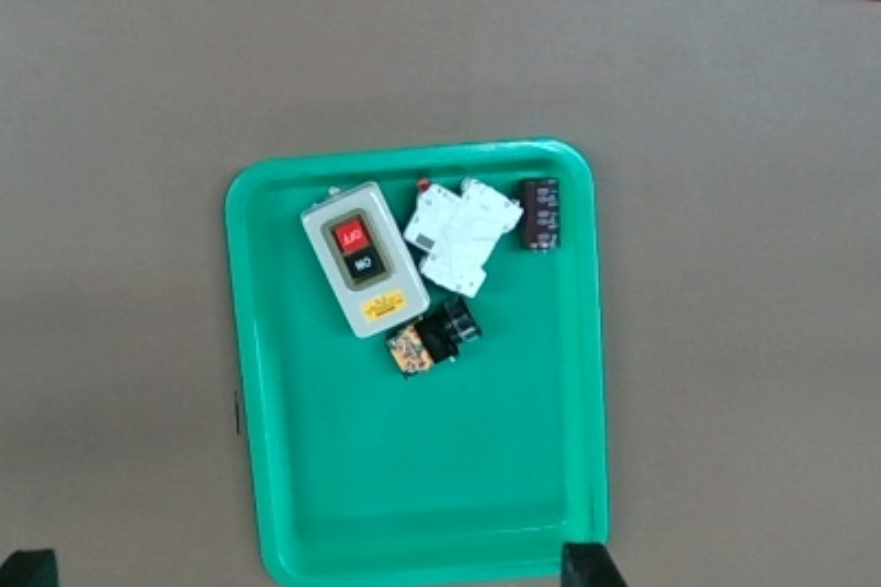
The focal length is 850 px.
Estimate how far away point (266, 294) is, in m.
0.627
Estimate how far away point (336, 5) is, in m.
0.613
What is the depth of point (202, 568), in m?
0.676
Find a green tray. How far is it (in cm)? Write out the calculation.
Location: (445, 474)
Endpoints: (406, 151), (440, 583)
Span in the image = sqrt((440 - 406)**2 + (583 - 151)**2) = 433 px
Real span ~ 32.9 cm
Distance from the camera = focal length * real span / span in the image = 850 * 32.9 / 433 = 64.6 cm
